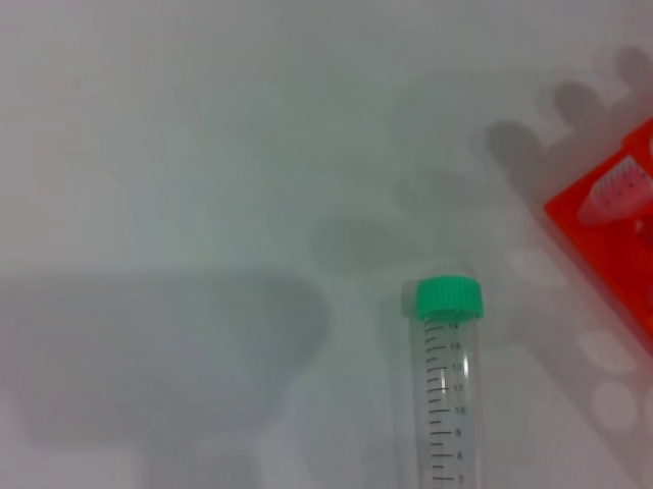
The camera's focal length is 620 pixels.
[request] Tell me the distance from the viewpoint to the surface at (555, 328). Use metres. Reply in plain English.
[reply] Depth: 0.213 m.
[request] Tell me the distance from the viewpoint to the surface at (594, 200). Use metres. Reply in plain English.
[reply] Depth: 0.209 m.
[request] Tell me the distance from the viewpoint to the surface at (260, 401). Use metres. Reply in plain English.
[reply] Depth: 0.186 m.
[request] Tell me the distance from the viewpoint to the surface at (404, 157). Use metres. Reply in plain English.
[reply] Depth: 0.226 m.
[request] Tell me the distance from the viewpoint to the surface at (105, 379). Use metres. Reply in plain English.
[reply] Depth: 0.181 m.
